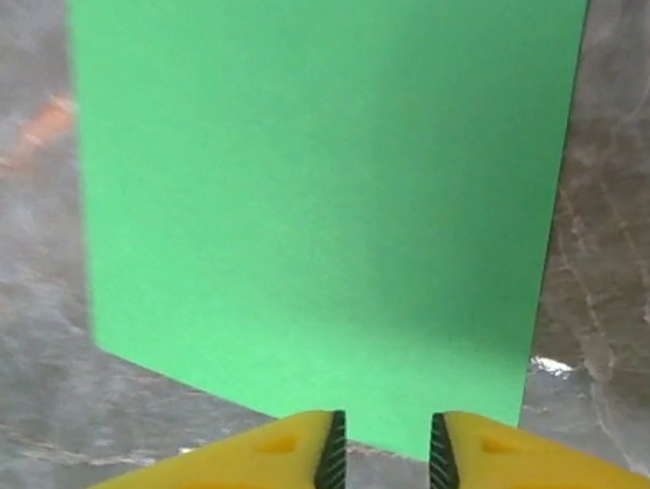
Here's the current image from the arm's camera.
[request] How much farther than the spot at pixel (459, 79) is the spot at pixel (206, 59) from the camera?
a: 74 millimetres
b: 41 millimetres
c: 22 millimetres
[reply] c
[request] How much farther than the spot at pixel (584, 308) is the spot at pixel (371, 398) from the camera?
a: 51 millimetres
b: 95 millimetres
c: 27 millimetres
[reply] c
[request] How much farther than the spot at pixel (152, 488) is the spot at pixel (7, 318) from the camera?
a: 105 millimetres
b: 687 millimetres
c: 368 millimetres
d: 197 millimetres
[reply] a
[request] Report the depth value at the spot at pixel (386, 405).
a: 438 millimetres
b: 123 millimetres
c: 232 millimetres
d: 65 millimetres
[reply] b
